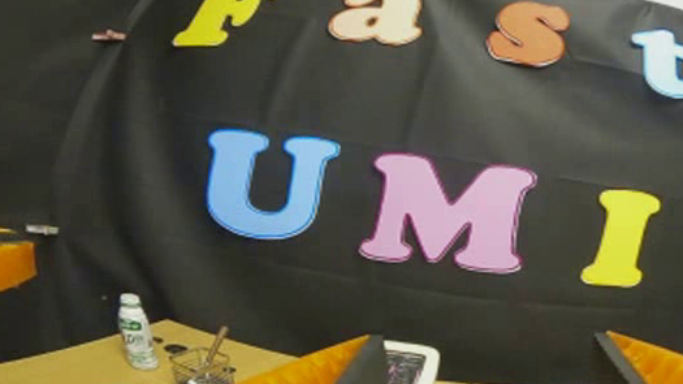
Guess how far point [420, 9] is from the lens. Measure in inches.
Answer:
34.5
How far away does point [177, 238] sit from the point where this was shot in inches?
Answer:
39.7
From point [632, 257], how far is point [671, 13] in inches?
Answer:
31.1
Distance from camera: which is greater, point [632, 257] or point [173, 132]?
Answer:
point [173, 132]
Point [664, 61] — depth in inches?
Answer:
26.9
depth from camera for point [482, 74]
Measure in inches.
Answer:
32.1
